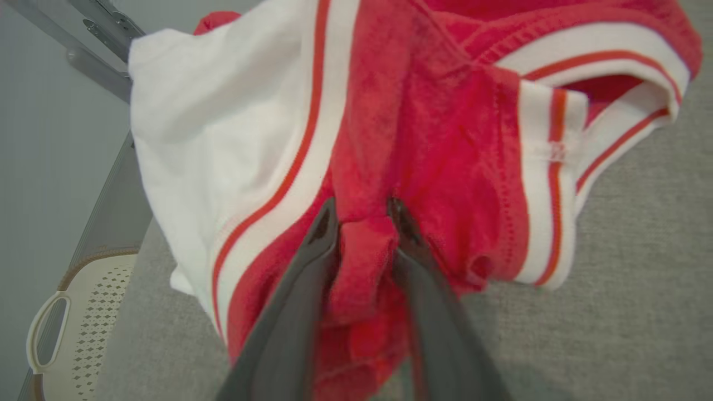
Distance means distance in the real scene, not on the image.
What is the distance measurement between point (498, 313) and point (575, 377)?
0.096ft

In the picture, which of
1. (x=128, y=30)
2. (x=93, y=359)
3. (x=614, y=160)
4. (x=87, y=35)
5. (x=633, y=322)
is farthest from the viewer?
(x=128, y=30)

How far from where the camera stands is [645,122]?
10.3 cm

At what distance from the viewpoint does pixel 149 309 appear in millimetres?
139

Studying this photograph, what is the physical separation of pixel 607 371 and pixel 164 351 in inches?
7.16

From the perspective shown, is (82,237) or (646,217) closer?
(646,217)

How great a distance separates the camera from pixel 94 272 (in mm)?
442

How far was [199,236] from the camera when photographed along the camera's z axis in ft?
0.397

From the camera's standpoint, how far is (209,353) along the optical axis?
0.119m

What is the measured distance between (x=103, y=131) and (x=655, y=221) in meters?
0.802

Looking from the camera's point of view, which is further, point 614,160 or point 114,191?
point 114,191

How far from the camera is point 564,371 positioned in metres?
0.087

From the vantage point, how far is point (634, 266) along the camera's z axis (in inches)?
3.67

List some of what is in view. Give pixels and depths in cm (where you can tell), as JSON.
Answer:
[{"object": "grey cushion", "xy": [640, 312], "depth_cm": 8.8}, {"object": "garment", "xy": [456, 166]}]

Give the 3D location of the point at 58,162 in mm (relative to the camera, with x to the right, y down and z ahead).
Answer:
(-559, -54, 479)

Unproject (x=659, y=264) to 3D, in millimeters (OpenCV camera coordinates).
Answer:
(108, 26, 92)

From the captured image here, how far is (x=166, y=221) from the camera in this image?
12.6 centimetres

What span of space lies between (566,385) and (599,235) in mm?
54
